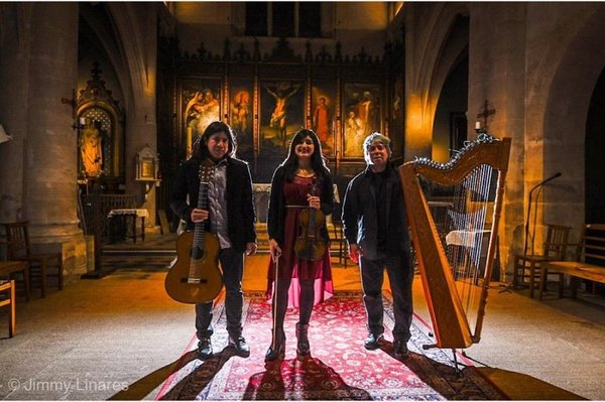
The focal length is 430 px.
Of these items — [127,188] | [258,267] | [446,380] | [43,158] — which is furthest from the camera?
[127,188]

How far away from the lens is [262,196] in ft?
39.3

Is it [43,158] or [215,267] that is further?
[43,158]

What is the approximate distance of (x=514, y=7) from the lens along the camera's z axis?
6.37 metres

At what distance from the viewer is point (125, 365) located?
3.01m

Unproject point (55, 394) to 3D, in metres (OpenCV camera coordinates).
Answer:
(-1.47, 1.16, 2.55)

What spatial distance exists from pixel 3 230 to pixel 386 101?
11.5m

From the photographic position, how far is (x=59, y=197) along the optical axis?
19.6ft

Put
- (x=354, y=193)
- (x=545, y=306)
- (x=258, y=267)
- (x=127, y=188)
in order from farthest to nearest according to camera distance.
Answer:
1. (x=127, y=188)
2. (x=258, y=267)
3. (x=545, y=306)
4. (x=354, y=193)

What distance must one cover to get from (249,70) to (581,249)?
1148cm

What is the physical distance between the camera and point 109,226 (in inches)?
383

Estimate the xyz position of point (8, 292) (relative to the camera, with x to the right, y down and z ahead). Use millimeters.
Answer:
(-2537, 792, 3684)

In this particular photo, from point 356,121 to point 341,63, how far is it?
2.01m

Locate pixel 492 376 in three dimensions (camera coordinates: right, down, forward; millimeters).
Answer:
(1266, 1168, 2842)

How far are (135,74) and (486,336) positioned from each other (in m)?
11.1

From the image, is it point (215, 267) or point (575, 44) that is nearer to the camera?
point (215, 267)

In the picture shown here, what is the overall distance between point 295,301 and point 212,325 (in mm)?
1111

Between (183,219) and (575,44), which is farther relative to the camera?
(575,44)

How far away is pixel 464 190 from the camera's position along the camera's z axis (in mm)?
3215

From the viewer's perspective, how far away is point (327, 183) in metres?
3.07

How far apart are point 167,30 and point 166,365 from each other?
524 inches

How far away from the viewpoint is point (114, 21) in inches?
430

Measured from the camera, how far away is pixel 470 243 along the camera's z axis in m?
3.34
